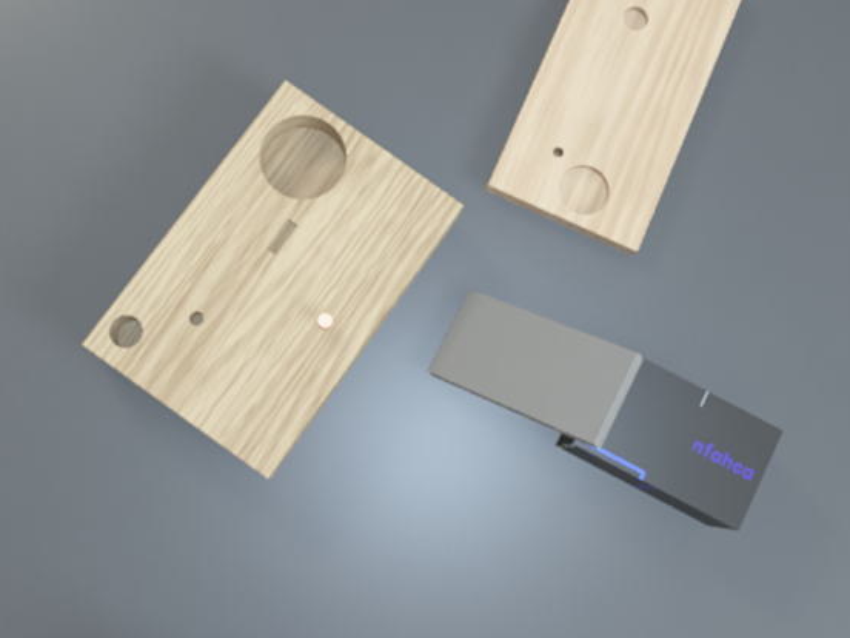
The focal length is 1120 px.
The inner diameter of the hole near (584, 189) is 3 centimetres.
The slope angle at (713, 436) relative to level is 0 deg.
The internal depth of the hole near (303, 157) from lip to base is 2 centimetres.
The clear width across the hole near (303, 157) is 4 centimetres.
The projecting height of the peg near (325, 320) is 1 centimetre.
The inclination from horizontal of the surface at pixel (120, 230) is 0 deg.
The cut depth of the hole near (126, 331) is 2 centimetres.
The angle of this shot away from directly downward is 9 deg.
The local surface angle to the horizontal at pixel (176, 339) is 0 deg.
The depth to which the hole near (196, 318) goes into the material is 1 centimetre.
